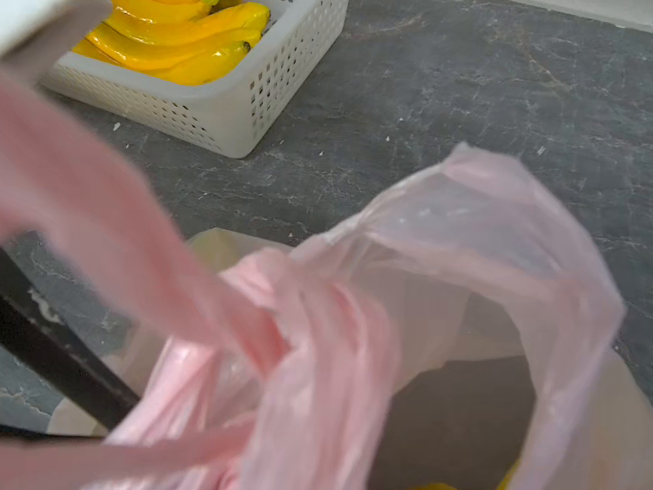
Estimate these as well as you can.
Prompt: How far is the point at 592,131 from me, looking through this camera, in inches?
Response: That's 14 inches.

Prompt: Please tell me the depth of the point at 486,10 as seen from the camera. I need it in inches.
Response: The point at 486,10 sits about 18 inches away.

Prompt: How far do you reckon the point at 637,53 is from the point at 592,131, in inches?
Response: Approximately 4 inches.

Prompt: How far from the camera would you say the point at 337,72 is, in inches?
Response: 17 inches.

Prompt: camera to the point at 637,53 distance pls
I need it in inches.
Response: Its depth is about 15 inches.

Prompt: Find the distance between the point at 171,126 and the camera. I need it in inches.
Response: It's 15 inches away.

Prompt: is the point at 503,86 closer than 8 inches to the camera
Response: No.

